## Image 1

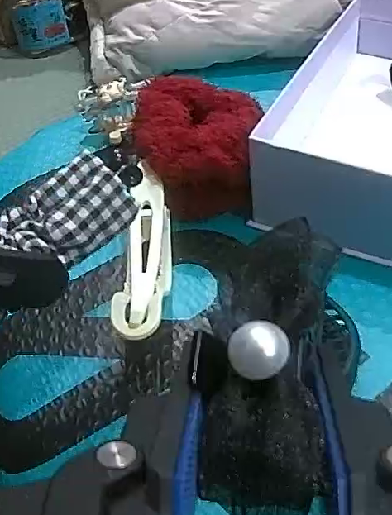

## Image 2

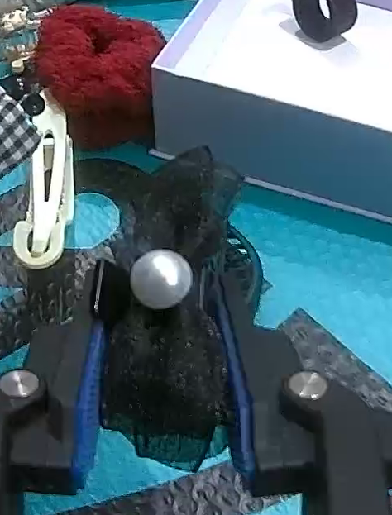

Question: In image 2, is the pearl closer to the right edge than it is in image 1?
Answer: no

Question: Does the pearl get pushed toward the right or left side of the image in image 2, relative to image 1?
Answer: left

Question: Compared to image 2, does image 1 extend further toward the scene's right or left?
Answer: left

